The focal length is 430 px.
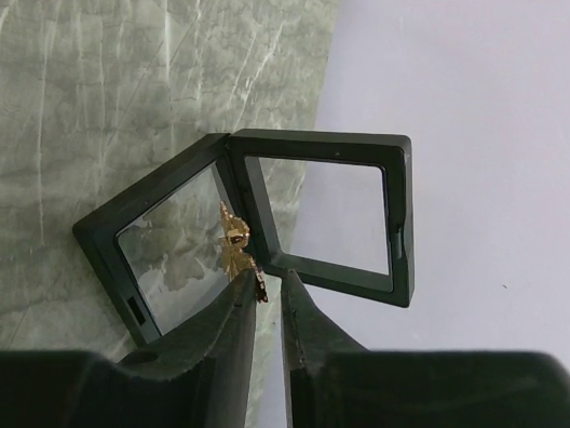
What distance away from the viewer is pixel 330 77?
0.288m

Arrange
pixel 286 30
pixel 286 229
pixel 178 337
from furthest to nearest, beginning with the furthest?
pixel 286 229 > pixel 286 30 > pixel 178 337

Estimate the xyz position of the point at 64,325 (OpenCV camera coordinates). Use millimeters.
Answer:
(-69, 35, 130)

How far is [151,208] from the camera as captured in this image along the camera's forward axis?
5.53 inches

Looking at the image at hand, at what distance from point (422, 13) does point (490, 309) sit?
180mm

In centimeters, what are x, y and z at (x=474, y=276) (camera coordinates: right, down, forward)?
(10.4, 3.4, 23.2)

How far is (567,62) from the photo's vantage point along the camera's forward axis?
221mm

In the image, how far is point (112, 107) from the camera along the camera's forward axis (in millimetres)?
133

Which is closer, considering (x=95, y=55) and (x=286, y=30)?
(x=95, y=55)

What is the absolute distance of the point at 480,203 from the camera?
0.234 meters

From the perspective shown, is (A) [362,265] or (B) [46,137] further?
(A) [362,265]

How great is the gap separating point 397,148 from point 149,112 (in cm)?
8.3

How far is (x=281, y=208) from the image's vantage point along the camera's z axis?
0.225 metres

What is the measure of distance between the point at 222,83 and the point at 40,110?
0.075 m

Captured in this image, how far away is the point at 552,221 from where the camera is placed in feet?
0.712

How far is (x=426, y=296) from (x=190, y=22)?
0.187m

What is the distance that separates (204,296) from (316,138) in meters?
0.086

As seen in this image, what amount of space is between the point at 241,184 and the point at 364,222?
11.7 centimetres

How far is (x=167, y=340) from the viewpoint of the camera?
83 millimetres

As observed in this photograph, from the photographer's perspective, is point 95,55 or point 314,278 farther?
point 314,278

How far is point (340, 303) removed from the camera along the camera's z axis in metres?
0.267

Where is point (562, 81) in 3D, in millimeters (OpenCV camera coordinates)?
(144, -69, 221)

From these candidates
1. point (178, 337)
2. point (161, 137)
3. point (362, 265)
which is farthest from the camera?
point (362, 265)
